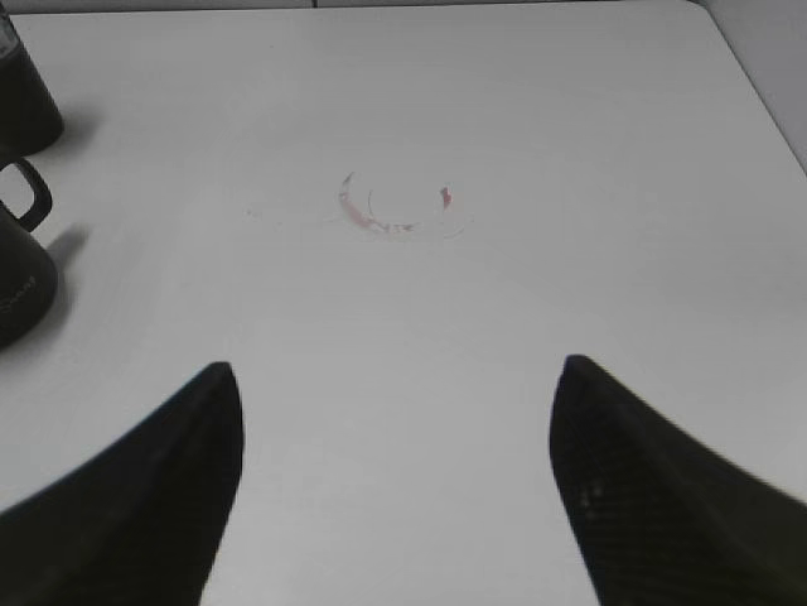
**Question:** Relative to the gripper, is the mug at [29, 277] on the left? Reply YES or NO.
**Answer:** YES.

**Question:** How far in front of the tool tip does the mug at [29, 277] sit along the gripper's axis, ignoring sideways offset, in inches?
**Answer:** 9.7in.

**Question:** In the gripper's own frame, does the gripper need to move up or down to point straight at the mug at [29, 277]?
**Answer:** Down.

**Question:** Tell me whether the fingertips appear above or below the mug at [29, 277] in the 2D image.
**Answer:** Below.

